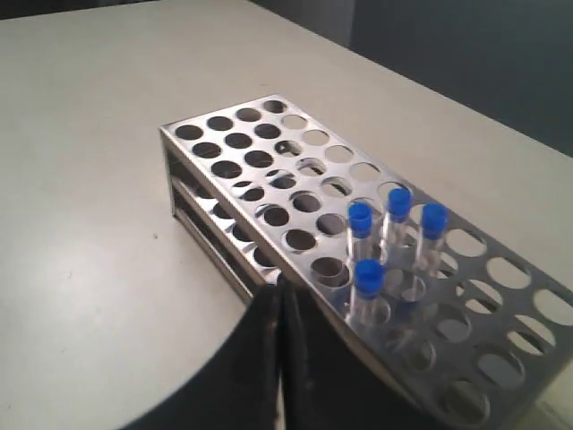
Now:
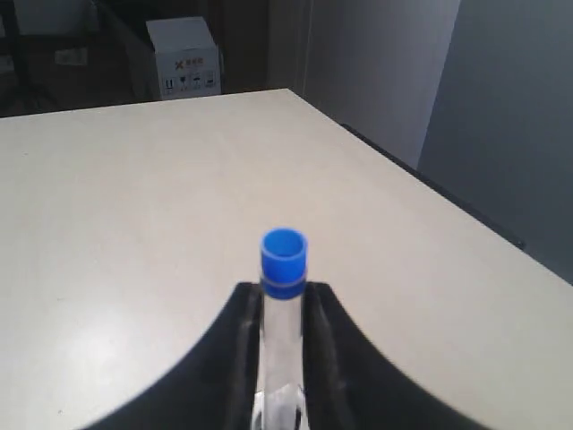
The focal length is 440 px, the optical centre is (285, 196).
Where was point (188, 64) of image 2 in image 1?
out of view
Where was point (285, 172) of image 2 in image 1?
[245, 47]
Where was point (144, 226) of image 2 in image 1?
[149, 80]
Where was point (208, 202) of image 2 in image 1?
[191, 66]
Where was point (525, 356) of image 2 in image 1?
[412, 127]
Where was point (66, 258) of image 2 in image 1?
[100, 98]
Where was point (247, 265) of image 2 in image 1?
[231, 97]
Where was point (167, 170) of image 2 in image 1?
[153, 49]
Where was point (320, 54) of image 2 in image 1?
out of view
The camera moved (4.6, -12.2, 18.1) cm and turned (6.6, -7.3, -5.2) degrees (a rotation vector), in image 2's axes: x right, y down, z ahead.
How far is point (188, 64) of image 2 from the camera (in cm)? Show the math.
Match in image 1: out of view, so can't triangulate
Depth by eye ~ 136.0 cm
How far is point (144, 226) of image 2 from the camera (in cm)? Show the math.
Match in image 1: (149, 80)
Lens distortion: small
With the camera's turn undone = (149, 80) rotated by (-6.6, 7.3, 5.2) degrees = (219, 127)
Disparity in y = 127 - 226 = -99 px
Pixels from centre = 127 - 196 = -69 px
Depth = (focal length * move down - pixels from centre * move ahead) / disparity = (440 * (-12.2) - (-69) * 18.1) / (-99) = (-5368 - (-1248.9)) / (-99) = -4119.1 / (-99) = 41.6 cm
